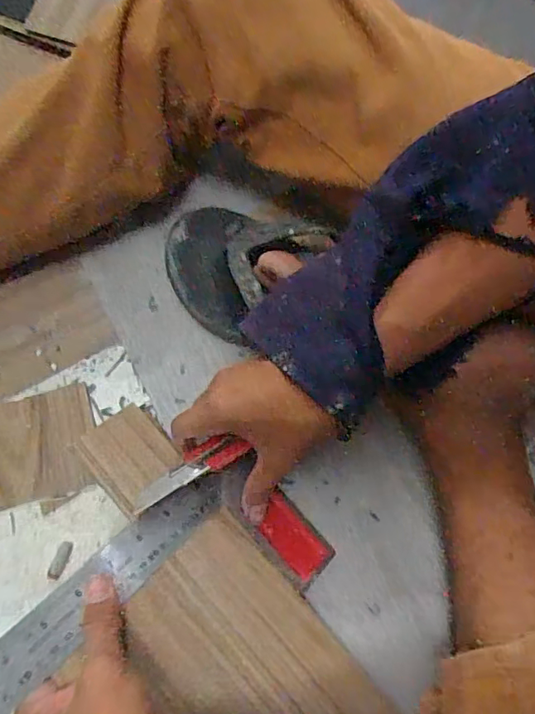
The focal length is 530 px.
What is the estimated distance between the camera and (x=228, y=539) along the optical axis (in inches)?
15.40

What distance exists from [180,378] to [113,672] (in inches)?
8.69

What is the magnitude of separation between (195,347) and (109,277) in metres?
0.10

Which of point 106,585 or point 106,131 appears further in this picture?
point 106,131

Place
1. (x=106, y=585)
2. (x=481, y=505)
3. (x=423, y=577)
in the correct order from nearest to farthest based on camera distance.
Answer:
1. (x=106, y=585)
2. (x=481, y=505)
3. (x=423, y=577)

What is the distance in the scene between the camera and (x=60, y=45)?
0.51 meters

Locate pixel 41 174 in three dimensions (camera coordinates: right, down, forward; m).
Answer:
(-0.176, -0.142, 0.409)

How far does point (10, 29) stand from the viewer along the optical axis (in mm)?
506

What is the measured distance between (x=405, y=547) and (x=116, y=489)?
0.23 meters

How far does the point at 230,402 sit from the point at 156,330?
0.13m

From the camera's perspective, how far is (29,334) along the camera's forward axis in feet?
1.49

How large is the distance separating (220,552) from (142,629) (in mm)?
72

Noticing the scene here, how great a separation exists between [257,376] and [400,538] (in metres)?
0.19

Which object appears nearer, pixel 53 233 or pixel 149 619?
pixel 149 619

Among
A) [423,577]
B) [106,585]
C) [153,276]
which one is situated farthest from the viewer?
[153,276]

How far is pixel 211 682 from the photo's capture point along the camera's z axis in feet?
1.14

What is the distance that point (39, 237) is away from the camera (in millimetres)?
450

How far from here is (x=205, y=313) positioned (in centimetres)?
42.6

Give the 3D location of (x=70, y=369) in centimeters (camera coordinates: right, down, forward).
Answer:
(-16.8, 1.0, 44.8)

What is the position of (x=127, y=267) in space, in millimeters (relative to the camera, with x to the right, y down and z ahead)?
(-125, -79, 467)

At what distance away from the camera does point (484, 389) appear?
37.8cm

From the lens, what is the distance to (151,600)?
0.35 metres

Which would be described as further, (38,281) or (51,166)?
(38,281)
